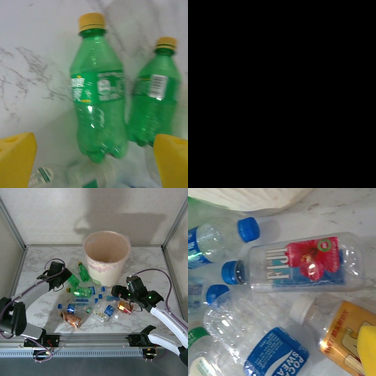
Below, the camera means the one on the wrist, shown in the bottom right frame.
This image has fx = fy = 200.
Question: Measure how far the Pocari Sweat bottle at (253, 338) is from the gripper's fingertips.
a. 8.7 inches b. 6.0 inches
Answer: b.

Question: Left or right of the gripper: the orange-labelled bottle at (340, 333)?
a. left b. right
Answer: b.

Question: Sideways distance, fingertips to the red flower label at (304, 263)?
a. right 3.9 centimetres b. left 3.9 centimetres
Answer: a.

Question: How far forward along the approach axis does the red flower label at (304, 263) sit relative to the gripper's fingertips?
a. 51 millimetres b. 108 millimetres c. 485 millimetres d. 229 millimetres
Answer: b.

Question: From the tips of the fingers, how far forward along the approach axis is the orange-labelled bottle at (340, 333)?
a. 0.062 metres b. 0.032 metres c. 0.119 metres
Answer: a.

